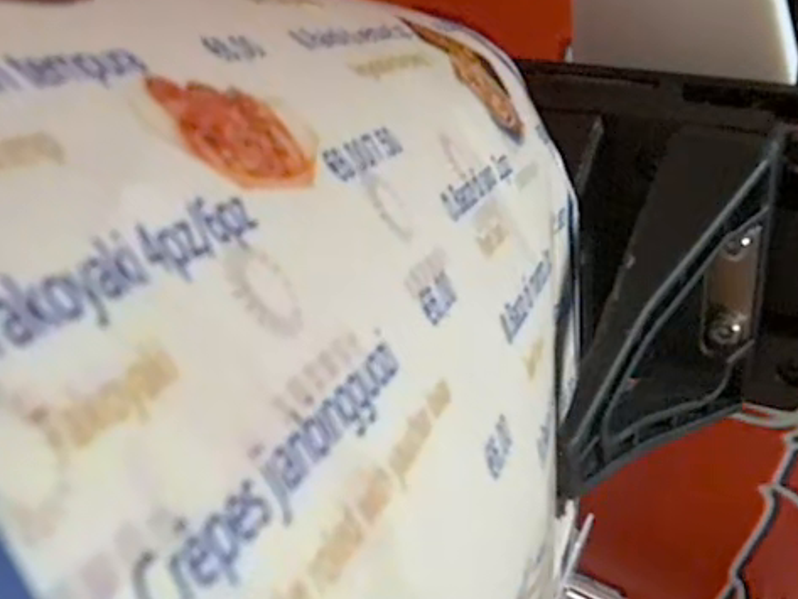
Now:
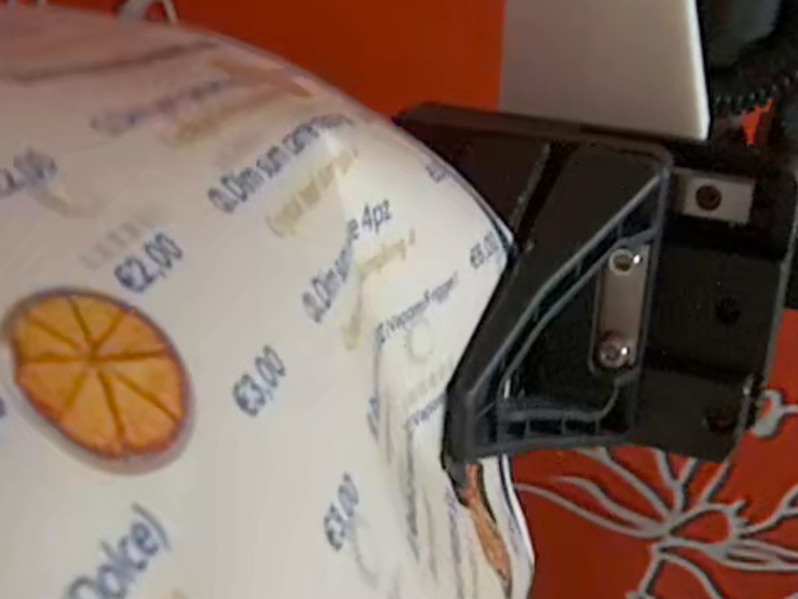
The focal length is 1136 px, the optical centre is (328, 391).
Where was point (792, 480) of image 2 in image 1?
out of view
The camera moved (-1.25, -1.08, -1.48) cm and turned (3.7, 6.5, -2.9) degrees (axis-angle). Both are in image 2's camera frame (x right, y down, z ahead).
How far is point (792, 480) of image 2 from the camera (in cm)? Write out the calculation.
Match in image 1: out of view, so can't triangulate
Estimated depth ≈ 73.3 cm
